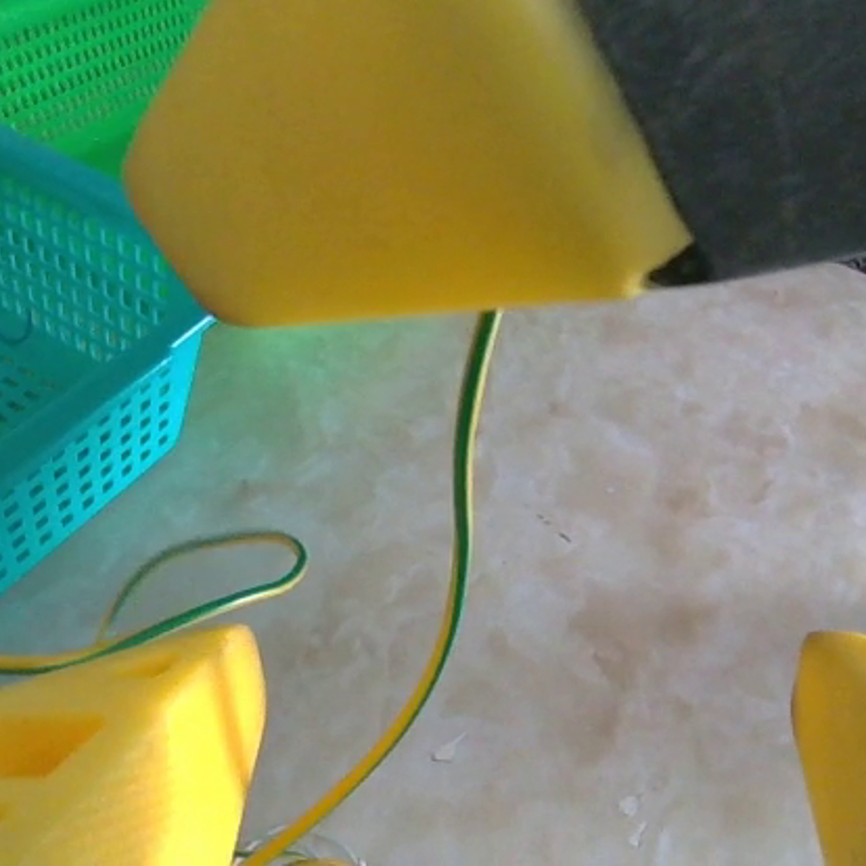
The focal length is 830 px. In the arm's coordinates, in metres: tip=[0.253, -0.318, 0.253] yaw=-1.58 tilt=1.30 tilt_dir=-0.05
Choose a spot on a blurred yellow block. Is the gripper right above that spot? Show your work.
Blurred yellow block: pixel (390, 93)
Spot straight below the gripper: (528, 671)
Error right in the picture: about -0.018 m
Error up in the picture: about -0.001 m
Picture right, in the arm's axes = (cos(yaw), sin(yaw)) = (cos(-1.58), sin(-1.58)) = (-0.009, -1.000)
Picture up, in the arm's axes = (-sin(yaw), cos(yaw)) = (1.000, -0.009)
Move = error right * picture right + error up * picture up = -0.018 * (-0.009, -1.000) + (-0.001) * (1.000, -0.009) = (-0.001, 0.018) m
Target = tip + move = (0.253, -0.318) + (-0.001, 0.018) = (0.252, -0.300) m
Distance to move = sqrt((-0.001)^2 + 0.018^2) = 0.018 m
Lined up (within 0.02 m)? 0.018 < 0.02, so yes
